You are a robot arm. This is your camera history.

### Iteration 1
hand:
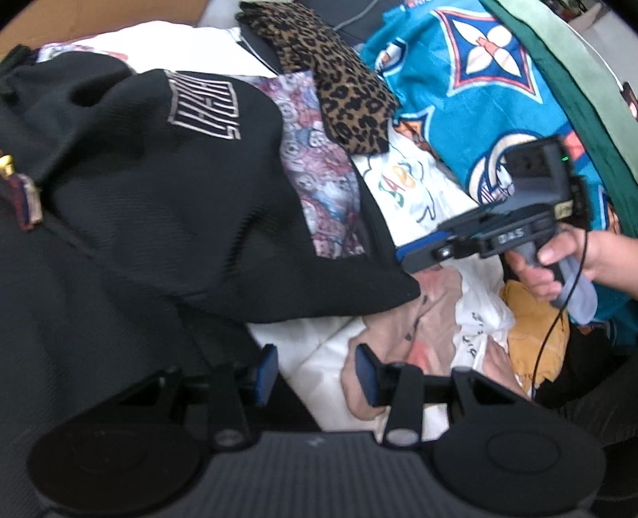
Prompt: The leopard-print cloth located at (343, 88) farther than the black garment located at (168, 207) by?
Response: about 16.5 centimetres

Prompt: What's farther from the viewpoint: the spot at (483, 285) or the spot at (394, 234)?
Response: the spot at (483, 285)


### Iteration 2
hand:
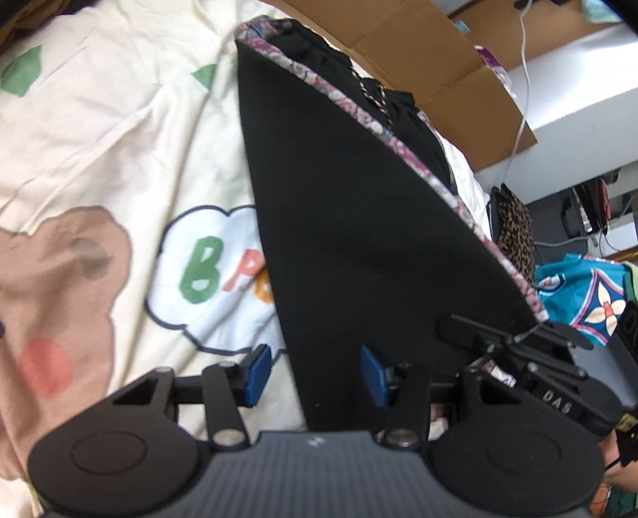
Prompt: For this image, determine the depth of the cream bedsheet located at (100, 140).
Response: about 14.9 centimetres

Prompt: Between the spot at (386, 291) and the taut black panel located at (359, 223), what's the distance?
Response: about 5.0 centimetres


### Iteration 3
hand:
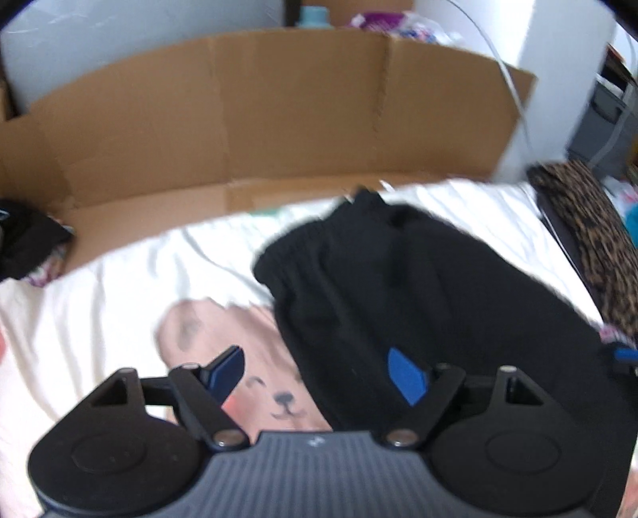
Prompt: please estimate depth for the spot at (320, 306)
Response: about 23.3 centimetres


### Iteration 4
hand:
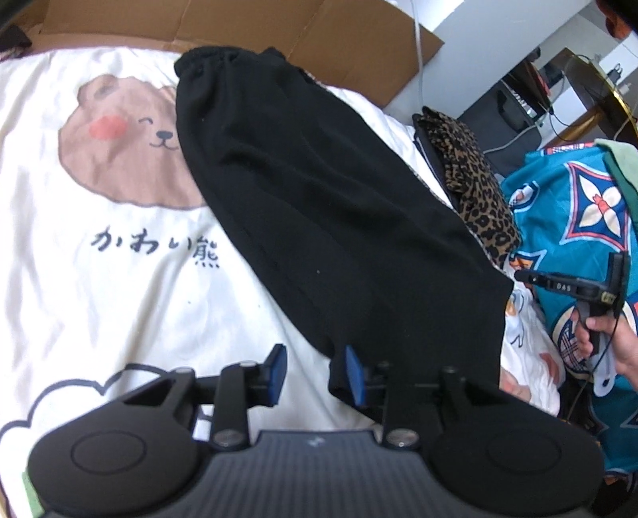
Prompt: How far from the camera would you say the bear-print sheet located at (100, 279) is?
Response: about 14.6 centimetres

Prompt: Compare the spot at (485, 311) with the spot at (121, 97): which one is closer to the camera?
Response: the spot at (121, 97)


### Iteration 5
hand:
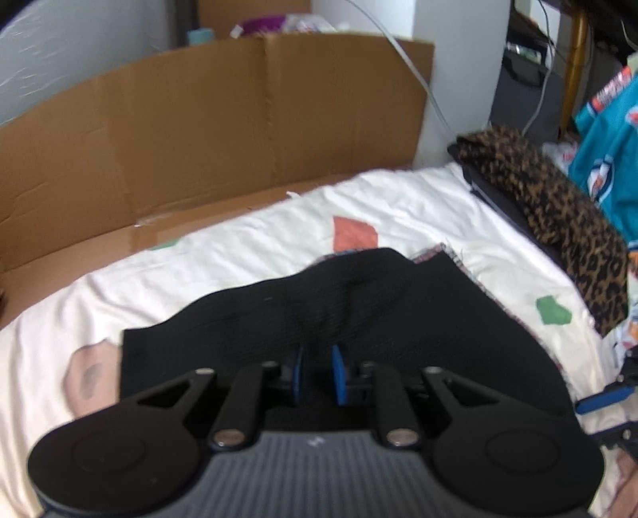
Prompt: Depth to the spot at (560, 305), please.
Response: about 25.1 centimetres

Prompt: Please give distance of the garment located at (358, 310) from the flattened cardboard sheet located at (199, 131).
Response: about 29.6 centimetres

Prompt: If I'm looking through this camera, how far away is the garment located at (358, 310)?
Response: about 20.4 centimetres

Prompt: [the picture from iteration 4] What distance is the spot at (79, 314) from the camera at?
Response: about 12.9 centimetres

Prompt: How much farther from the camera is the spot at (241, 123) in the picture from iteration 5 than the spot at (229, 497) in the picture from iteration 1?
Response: 28.5 centimetres

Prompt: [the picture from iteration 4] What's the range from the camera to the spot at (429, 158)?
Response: about 47.0 centimetres

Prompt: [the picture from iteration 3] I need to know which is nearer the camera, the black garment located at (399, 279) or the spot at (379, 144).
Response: the black garment located at (399, 279)

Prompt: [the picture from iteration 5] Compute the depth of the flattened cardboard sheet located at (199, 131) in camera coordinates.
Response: about 31.6 centimetres

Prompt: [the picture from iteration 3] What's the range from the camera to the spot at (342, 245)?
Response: about 24.6 centimetres

